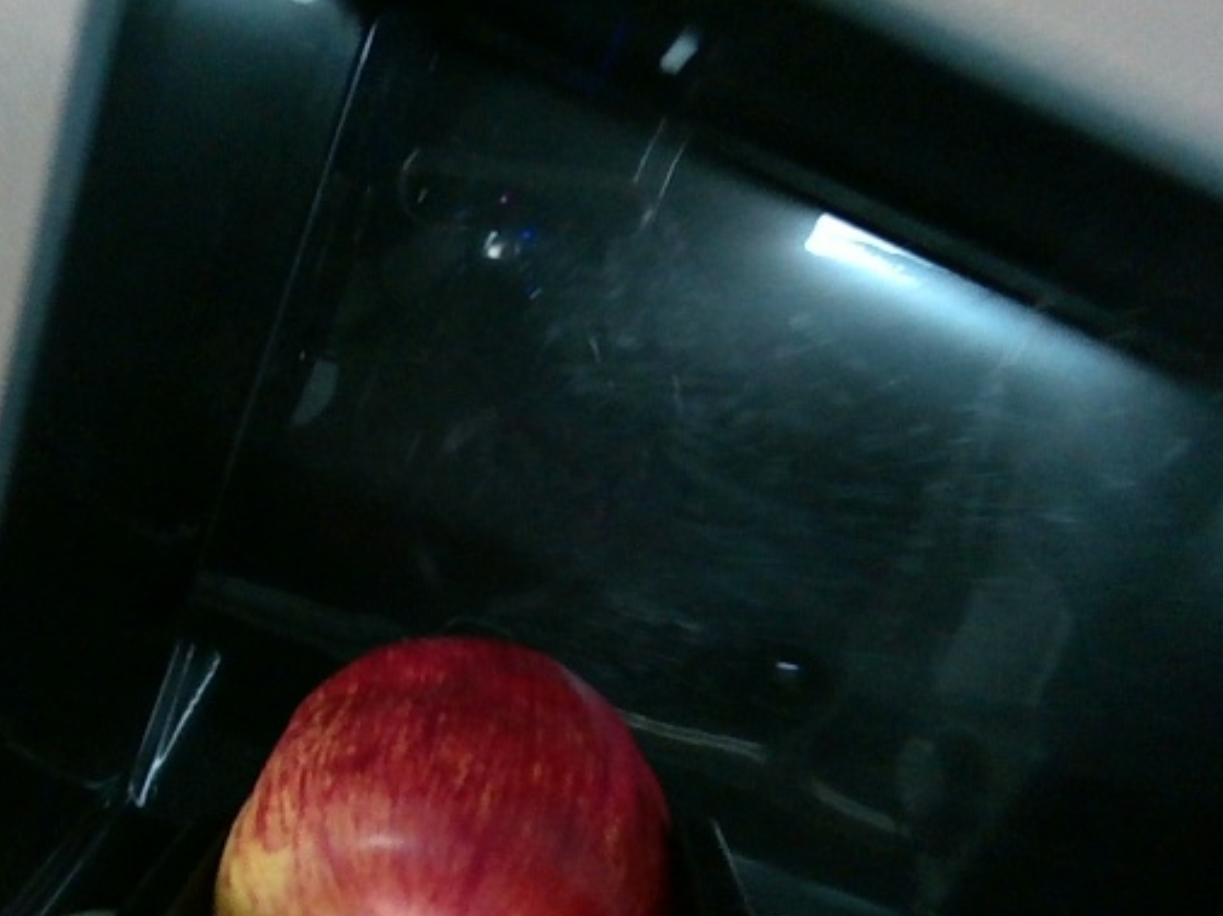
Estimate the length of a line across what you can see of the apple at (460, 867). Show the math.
True size: about 6.3 cm
Endpoints: (221, 867), (668, 867)
Size in pixels = 668 - 221 = 447 px
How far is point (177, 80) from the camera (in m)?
0.143
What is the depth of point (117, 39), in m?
0.125
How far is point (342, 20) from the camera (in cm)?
19.2
